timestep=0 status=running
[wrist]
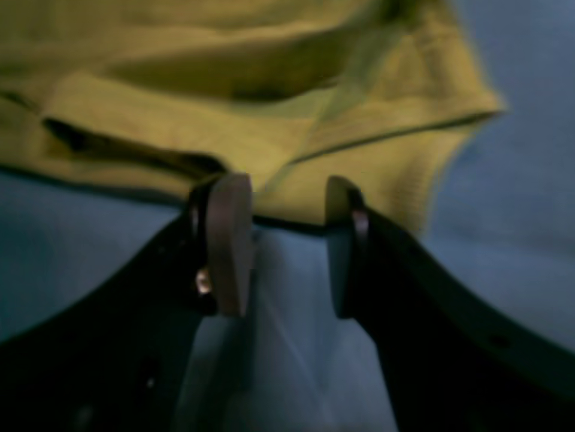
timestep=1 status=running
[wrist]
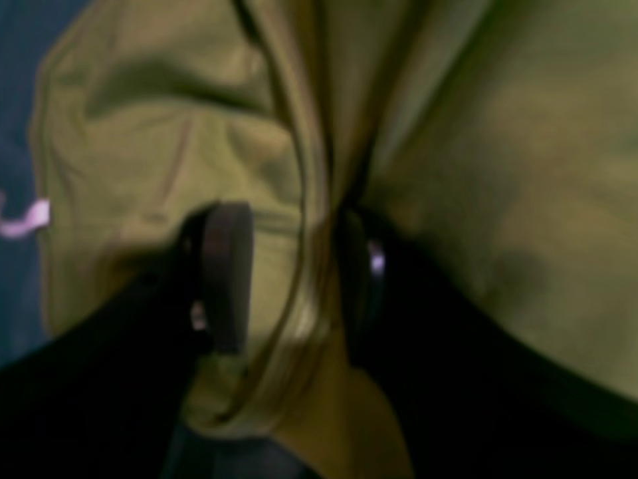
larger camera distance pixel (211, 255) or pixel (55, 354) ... pixel (211, 255)
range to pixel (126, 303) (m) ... 0.068
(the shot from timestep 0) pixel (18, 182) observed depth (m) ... 0.199
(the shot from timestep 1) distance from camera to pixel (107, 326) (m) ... 0.062
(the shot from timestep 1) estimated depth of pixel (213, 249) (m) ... 0.084
